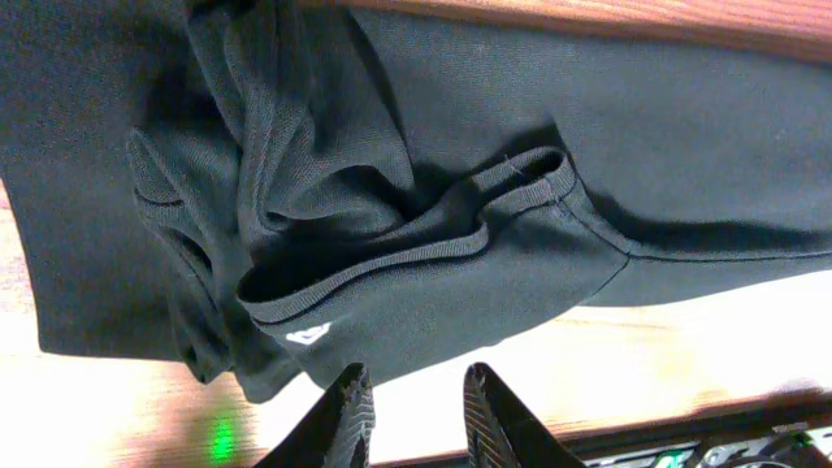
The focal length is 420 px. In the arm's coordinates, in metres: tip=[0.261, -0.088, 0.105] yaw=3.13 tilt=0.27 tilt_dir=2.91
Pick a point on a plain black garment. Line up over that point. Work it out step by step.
Plain black garment: pixel (408, 181)
Spot straight below the gripper: (363, 222)
Offset right in the image ~ 0.020 m
Offset up in the image ~ 0.012 m
Image right, in the arm's axes = (cos(yaw), sin(yaw)) = (cos(3.13), sin(3.13)) = (-1.000, 0.012)
Image up, in the arm's axes = (-sin(yaw), cos(yaw)) = (-0.012, -1.000)
Move = offset right * image right + offset up * image up = 0.020 * (-1.000, 0.012) + 0.012 * (-0.012, -1.000) = (-0.020, -0.012) m
Goal = tip + move = (0.261, -0.088) + (-0.020, -0.012) = (0.241, -0.100) m
Distance to move = sqrt((-0.020)**2 + (-0.012)**2) = 0.023 m
Lined up to begin with (within 0.02 m)? 0.023 >= 0.02, so no
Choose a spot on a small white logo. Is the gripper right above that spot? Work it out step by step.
Small white logo: pixel (304, 337)
Spot straight below the gripper: (363, 222)
Offset right in the image ~ -0.027 m
Offset up in the image ~ -0.047 m
Image right, in the arm's axes = (cos(yaw), sin(yaw)) = (cos(3.13), sin(3.13)) = (-1.000, 0.012)
Image up, in the arm's axes = (-sin(yaw), cos(yaw)) = (-0.012, -1.000)
Move = offset right * image right + offset up * image up = -0.027 * (-1.000, 0.012) + (-0.047) * (-0.012, -1.000) = (0.028, 0.047) m
Goal = tip + move = (0.261, -0.088) + (0.028, 0.047) = (0.289, -0.041) m
Distance to move = sqrt(0.028**2 + 0.047**2) = 0.055 m
Lined up (within 0.02 m)? 0.055 >= 0.02, so no
